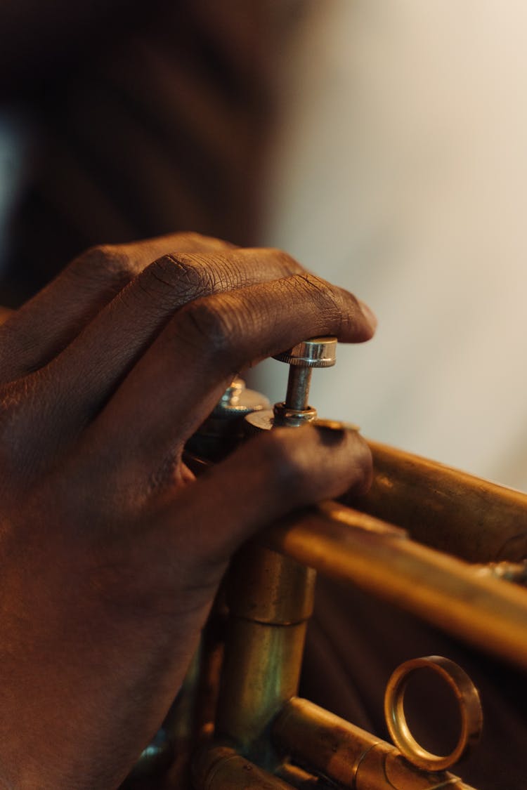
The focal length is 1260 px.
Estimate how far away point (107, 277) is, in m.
0.339
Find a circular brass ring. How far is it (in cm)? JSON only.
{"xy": [463, 703], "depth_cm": 27.9}
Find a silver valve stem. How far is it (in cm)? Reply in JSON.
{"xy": [296, 385], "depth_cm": 29.8}
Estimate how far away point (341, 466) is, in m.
0.267
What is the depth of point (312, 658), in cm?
41.3
